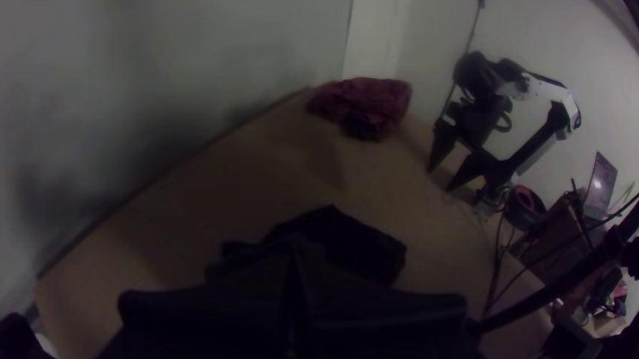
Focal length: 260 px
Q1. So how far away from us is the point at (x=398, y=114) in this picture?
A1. The camera is 74.3 centimetres from the point at (x=398, y=114).

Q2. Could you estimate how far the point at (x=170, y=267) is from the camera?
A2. Around 38.9 centimetres.

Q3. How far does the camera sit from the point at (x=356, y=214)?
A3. I'd say 53.5 centimetres.

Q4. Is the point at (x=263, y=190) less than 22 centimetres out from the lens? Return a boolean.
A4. False

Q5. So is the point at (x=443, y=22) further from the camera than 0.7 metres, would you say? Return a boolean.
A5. True

